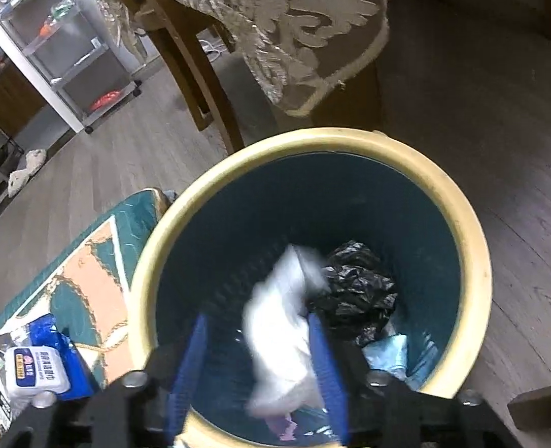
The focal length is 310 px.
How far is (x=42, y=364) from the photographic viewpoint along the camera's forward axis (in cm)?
21.3

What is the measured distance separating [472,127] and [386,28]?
0.512 m

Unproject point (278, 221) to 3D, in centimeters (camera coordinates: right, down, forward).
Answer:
(0.3, -0.3, 31.8)

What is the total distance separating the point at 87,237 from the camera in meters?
0.355

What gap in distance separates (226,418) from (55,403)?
161mm

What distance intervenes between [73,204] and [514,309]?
122.6 cm

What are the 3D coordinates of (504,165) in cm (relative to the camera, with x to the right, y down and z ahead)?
(43.7, -11.8, 47.0)

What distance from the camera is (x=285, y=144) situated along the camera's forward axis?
0.267m

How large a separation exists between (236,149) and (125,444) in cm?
59.1

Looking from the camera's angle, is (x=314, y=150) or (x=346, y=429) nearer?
(x=346, y=429)

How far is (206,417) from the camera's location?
168 mm

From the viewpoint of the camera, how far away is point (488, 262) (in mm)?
150

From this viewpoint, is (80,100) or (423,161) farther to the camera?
(80,100)

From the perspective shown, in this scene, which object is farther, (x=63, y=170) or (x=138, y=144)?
(x=63, y=170)

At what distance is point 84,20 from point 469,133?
1.608 meters

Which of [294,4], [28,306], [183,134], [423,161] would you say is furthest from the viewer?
[183,134]

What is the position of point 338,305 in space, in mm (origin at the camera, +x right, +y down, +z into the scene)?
(68, 87, 325)

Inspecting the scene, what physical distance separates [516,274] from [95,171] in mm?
1243

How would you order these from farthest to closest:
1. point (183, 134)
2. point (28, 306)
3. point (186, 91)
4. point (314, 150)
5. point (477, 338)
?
point (183, 134), point (186, 91), point (28, 306), point (314, 150), point (477, 338)

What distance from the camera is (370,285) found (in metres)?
0.327

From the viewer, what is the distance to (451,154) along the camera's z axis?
52.7cm

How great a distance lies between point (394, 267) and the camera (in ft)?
1.035

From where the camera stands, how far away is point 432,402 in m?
0.067
